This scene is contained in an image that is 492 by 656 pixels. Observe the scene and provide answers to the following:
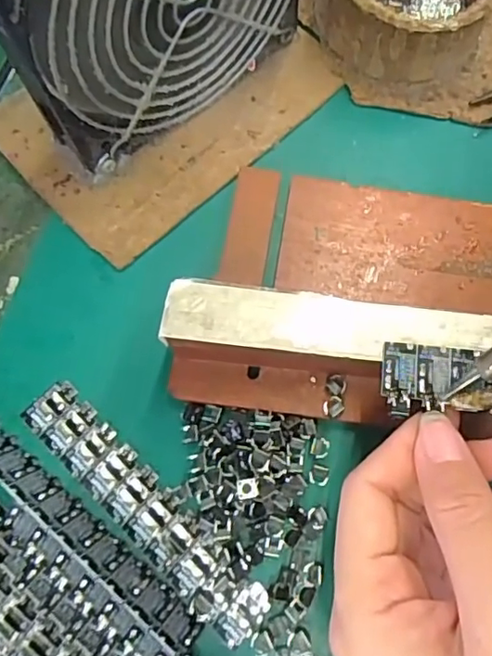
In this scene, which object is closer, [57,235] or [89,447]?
[89,447]

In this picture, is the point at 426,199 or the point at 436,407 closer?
the point at 436,407

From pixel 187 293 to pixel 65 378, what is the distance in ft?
0.216

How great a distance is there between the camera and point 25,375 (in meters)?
0.230

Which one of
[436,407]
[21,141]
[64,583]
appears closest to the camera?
[436,407]

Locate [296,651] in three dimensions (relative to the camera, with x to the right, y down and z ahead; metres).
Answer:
(0.018, 0.102, 0.197)

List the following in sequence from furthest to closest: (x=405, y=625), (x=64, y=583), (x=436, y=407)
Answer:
1. (x=64, y=583)
2. (x=436, y=407)
3. (x=405, y=625)

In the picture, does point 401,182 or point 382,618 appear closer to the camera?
point 382,618

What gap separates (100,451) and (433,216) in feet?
0.523

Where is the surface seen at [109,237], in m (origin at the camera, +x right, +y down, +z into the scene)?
(-0.055, -0.038, 0.241)

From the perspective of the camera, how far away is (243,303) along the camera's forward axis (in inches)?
7.57

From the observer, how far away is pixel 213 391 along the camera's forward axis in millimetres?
217

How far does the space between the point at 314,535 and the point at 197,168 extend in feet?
0.505

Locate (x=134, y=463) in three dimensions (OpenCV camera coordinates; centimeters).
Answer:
(-3.8, 4.7, 21.9)

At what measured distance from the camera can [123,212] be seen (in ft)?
0.799

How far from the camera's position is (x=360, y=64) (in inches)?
9.79

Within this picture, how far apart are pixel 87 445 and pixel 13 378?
1.54 inches

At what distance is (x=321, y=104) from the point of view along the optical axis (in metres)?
0.255

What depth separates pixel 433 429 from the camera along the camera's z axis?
17.3cm

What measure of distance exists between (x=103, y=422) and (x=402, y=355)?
4.42 inches

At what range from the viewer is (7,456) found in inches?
8.45

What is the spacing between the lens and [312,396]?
21.4 cm

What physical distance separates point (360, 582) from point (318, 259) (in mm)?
119
